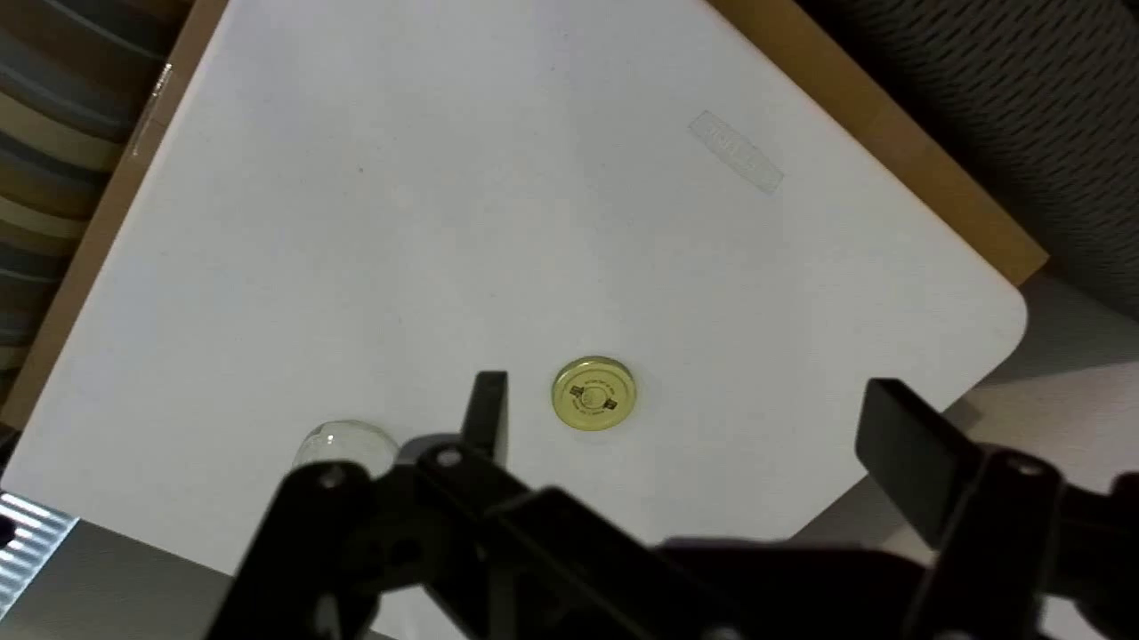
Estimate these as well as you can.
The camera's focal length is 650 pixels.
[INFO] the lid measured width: 68 millimeters
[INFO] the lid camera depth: 523 millimeters
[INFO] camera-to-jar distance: 515 millimeters
